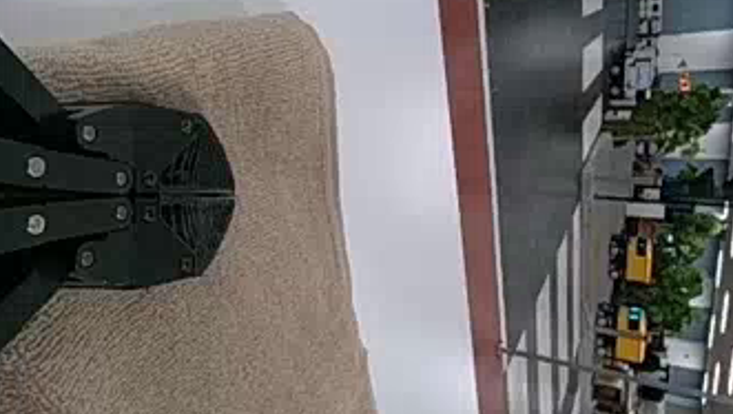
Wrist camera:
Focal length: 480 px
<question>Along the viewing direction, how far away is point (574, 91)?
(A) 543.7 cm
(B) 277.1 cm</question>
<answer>(A)</answer>
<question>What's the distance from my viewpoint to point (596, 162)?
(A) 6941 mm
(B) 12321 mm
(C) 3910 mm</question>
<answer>(A)</answer>
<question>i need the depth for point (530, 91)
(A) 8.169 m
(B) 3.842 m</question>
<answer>(B)</answer>
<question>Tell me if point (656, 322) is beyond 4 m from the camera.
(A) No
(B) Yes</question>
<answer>(B)</answer>
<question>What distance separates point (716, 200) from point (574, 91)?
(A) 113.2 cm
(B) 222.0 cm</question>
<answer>(B)</answer>
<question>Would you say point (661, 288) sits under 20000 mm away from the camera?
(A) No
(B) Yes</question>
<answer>(B)</answer>
